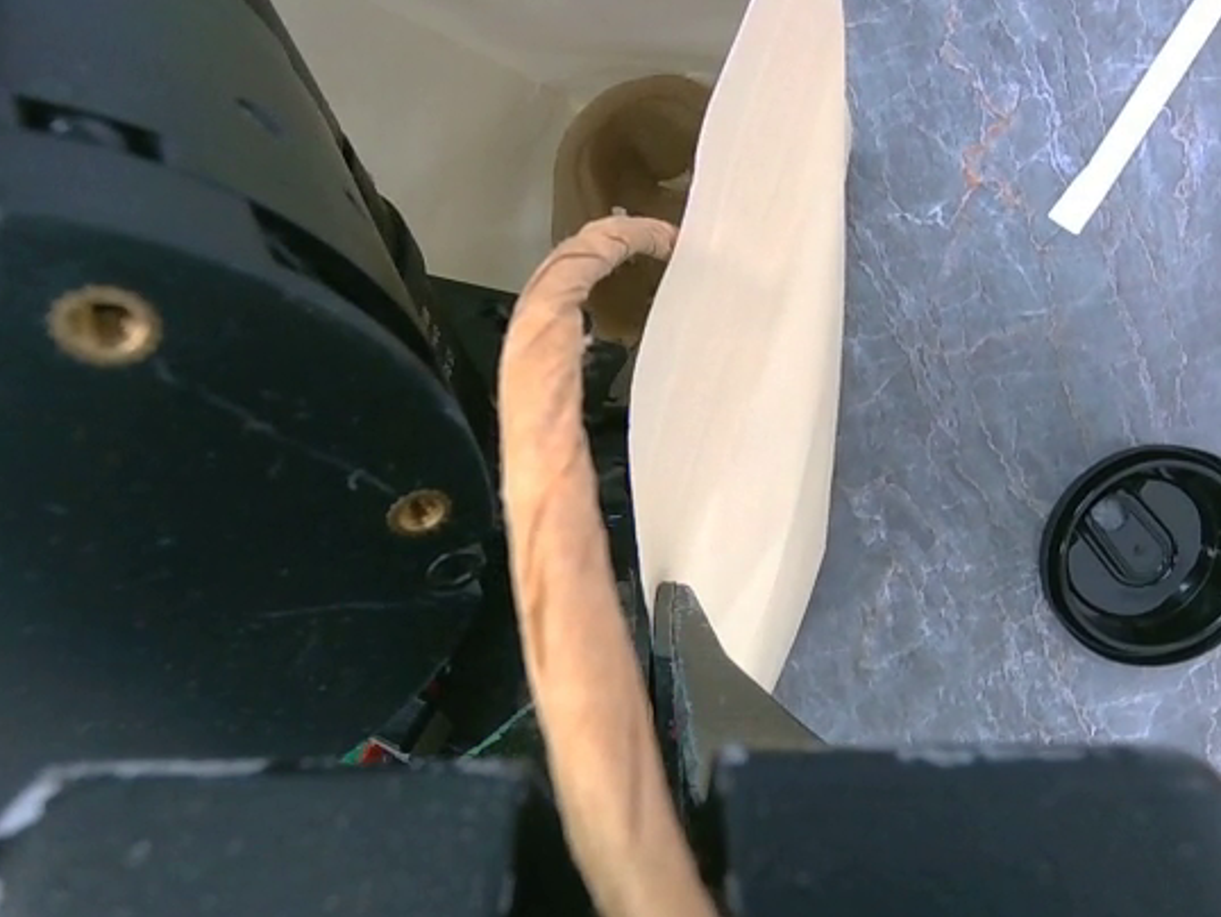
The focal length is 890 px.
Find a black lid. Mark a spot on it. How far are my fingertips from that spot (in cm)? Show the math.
Where the fingertips would meet: pixel (656, 607), depth ≈ 14.9 cm
Black lid: pixel (1158, 543), depth ≈ 36.4 cm
Ahead = object depth - fingertip depth = 36.4 - 14.9 = 21.5 cm
Right of the fingertips ≈ 20.5 cm
Down from the fingertips ≈ 0.4 cm
Total distance = √(ahead² + right² + down²) = √(21.5² + 20.5² + 0.4²) = 29.7 cm
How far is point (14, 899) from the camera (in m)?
0.032
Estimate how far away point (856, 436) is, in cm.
37.3
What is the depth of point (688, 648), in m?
0.112
